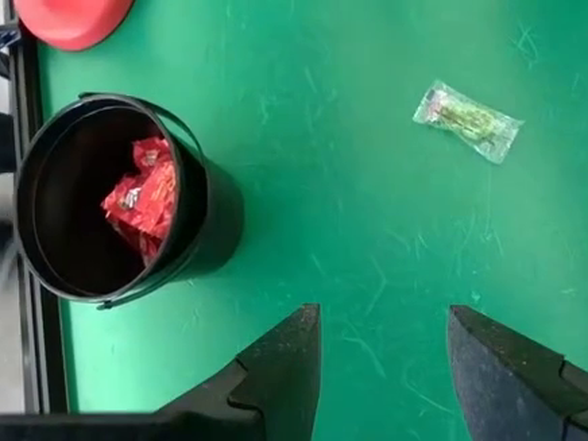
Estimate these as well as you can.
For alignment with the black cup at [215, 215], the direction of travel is left.
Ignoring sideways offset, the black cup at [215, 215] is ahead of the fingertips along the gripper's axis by 22.3 centimeters.
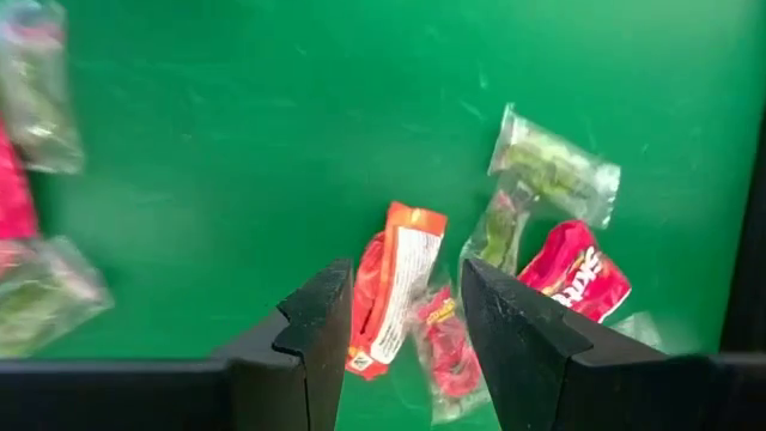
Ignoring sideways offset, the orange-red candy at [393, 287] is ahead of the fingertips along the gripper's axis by 6.6 centimeters.
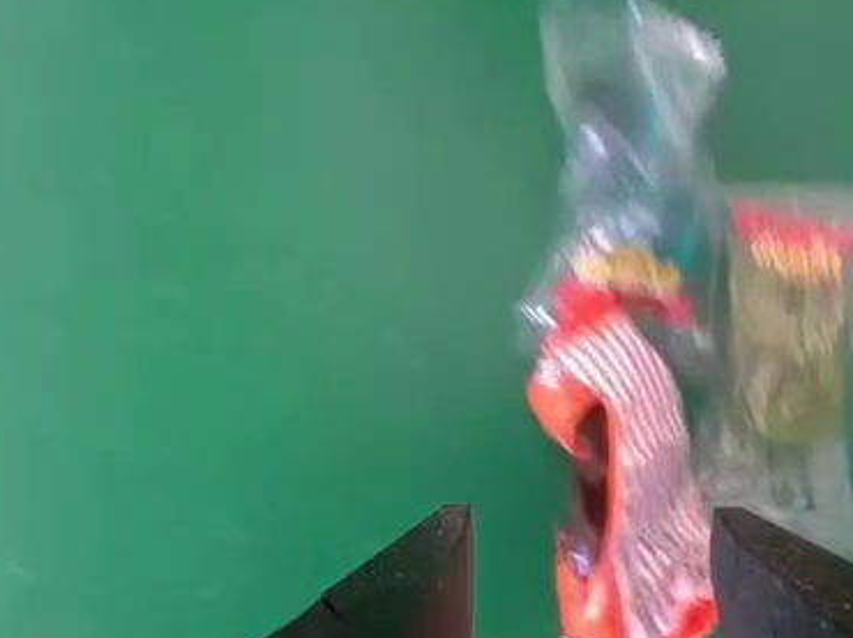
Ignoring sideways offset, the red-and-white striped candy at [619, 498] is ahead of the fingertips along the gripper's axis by 1.9 centimeters.
